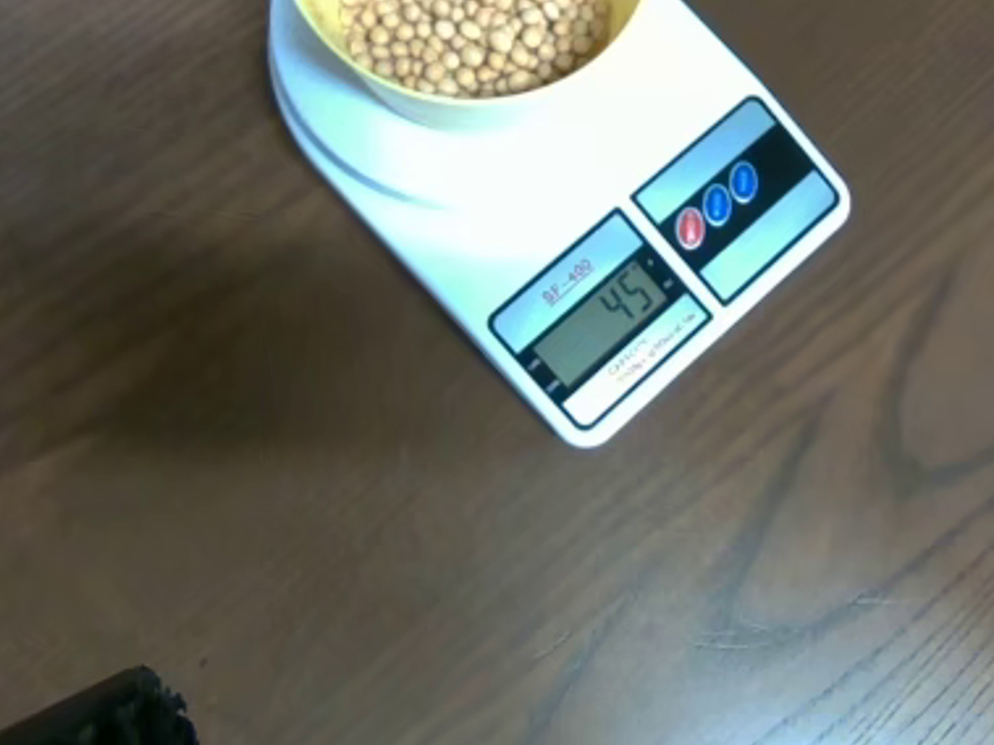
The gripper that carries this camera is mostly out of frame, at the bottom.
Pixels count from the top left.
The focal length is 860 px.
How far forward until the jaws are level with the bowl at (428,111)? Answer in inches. 8.5in ahead.
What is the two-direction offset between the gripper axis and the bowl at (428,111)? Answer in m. Move 0.055m to the left and 0.044m up.
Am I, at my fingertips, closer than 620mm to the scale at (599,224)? Yes
